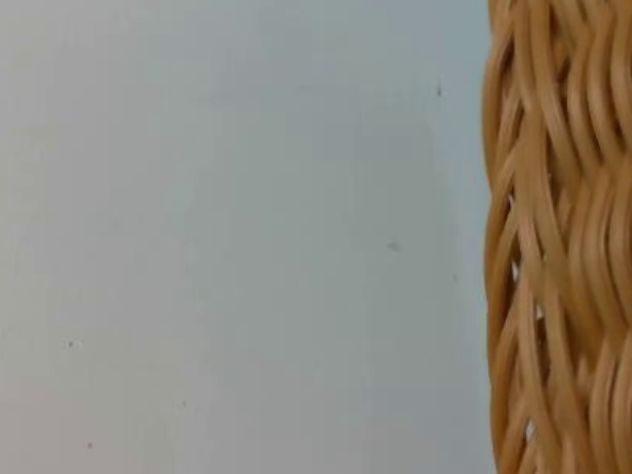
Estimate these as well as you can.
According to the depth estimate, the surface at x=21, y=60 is 326 millimetres from the camera.
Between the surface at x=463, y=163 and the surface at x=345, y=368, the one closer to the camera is the surface at x=345, y=368.
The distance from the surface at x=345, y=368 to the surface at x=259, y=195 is 69 millimetres.
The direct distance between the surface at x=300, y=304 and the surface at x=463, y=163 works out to 104 millimetres.
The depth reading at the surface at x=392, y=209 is 375 millimetres.
